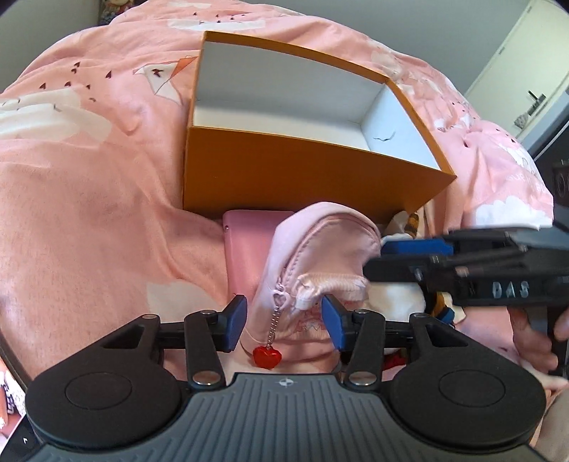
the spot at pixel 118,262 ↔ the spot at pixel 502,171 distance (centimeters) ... 55.0
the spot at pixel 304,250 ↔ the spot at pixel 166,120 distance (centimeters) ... 24.3
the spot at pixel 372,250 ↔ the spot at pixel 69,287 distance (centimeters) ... 17.8
